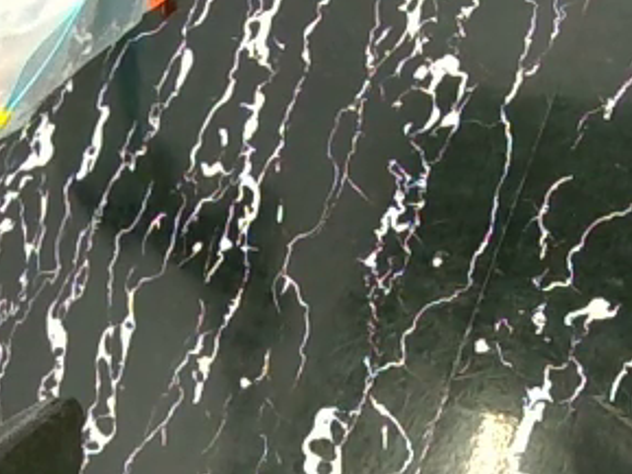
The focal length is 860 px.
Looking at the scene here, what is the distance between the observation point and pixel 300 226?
0.47 m

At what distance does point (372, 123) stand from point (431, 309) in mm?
110

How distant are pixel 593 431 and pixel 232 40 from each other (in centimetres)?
43.8

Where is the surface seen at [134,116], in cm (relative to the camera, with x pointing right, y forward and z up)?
(-11.7, 56.6, 7.7)

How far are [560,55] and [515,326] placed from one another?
133 millimetres

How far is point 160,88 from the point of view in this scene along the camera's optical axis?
56.0 centimetres

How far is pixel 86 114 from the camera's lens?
59.3 centimetres

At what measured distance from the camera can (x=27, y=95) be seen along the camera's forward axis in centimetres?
62.1

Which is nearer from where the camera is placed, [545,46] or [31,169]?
[545,46]

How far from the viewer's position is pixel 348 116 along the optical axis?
474 millimetres

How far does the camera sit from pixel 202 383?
1.575ft

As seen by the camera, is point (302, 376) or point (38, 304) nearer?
point (302, 376)

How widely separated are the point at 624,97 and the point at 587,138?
0.02 m

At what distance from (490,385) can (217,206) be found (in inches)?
7.91

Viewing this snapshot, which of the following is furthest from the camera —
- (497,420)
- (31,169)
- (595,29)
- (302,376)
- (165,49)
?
(31,169)

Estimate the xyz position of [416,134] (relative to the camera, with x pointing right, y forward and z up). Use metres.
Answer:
(0.052, 0.448, 0.053)

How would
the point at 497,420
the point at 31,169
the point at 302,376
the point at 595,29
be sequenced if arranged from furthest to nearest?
the point at 31,169 > the point at 302,376 > the point at 595,29 > the point at 497,420

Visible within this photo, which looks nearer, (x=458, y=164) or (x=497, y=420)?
(x=497, y=420)

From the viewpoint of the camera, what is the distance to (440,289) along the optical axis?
0.42 meters

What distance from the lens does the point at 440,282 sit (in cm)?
41.7

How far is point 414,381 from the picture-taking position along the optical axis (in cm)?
41.1

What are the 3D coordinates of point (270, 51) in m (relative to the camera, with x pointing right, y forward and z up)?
(-0.027, 0.517, 0.109)

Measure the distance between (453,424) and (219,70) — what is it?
26.6 cm
